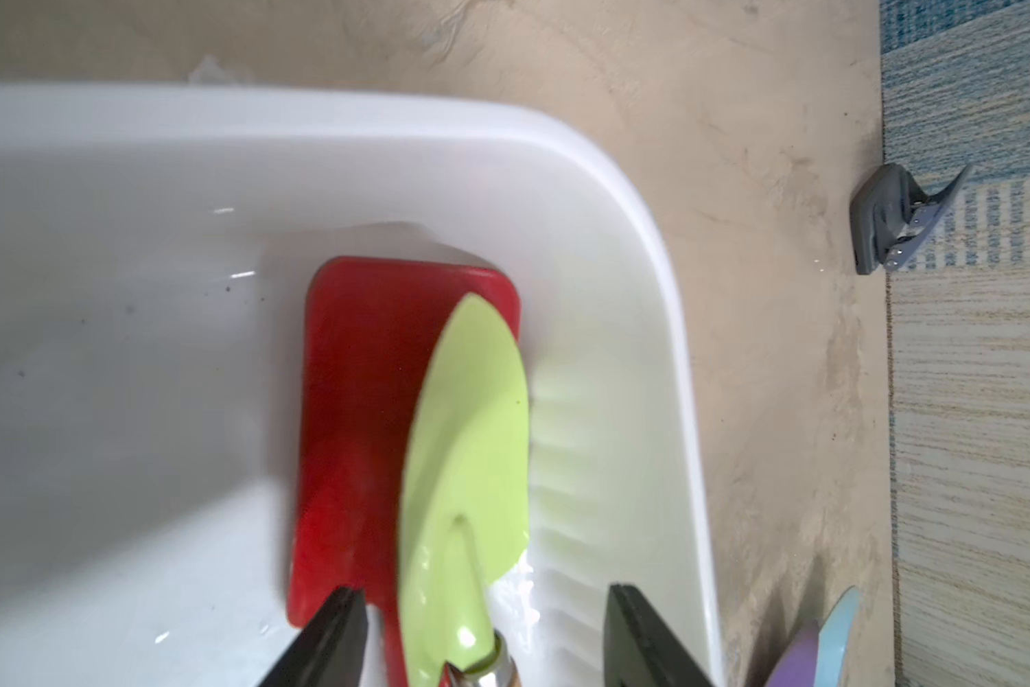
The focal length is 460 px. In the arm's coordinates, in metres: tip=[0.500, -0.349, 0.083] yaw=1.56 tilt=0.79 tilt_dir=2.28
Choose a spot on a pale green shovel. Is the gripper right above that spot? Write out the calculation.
Pale green shovel: pixel (464, 447)
Where the gripper would land: (446, 578)
Error right in the picture ≈ 0.004 m
Error up in the picture ≈ 0.028 m
Picture right, in the arm's axes = (cos(yaw), sin(yaw)) = (cos(1.56), sin(1.56)) = (0.011, 1.000)
Picture up, in the arm's axes = (-sin(yaw), cos(yaw)) = (-1.000, 0.011)
Move = error right × picture right + error up × picture up = 0.004 × (0.011, 1.000) + 0.028 × (-1.000, 0.011) = (-0.028, 0.004) m
Goal = tip + move = (0.500, -0.349) + (-0.028, 0.004) = (0.472, -0.345) m
Length of the move = √((-0.028)² + 0.004²) = 0.028 m
Lined up (within 0.02 m)? 0.028 ≥ 0.02, so no
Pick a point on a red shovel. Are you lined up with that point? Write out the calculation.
Red shovel: pixel (350, 388)
Where the gripper would land: (446, 578)
Error right in the picture ≈ -0.017 m
Error up in the picture ≈ 0.042 m
Picture right, in the arm's axes = (cos(yaw), sin(yaw)) = (cos(1.56), sin(1.56)) = (0.011, 1.000)
Picture up, in the arm's axes = (-sin(yaw), cos(yaw)) = (-1.000, 0.011)
Move = error right × picture right + error up × picture up = -0.017 × (0.011, 1.000) + 0.042 × (-1.000, 0.011) = (-0.042, -0.017) m
Goal = tip + move = (0.500, -0.349) + (-0.042, -0.017) = (0.458, -0.366) m
Length of the move = √((-0.042)² + (-0.017)²) = 0.045 m
Lined up (within 0.02 m)? 0.045 ≥ 0.02, so no
